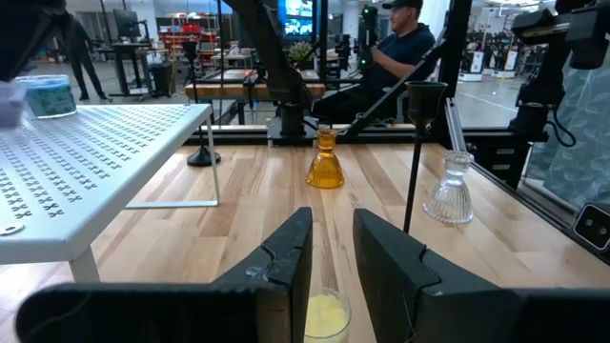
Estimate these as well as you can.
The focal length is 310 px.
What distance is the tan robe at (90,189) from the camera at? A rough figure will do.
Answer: I don't see the tan robe anywhere in the frame.
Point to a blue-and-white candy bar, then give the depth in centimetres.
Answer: I don't see the blue-and-white candy bar anywhere in the frame.
I'd like the distance from the camera to the spot at (478,199). A rough figure will do.
Answer: 49 cm.
Check whether the distance from the camera to the yellow cup at (324,319) is below 53 cm.
Answer: Yes.
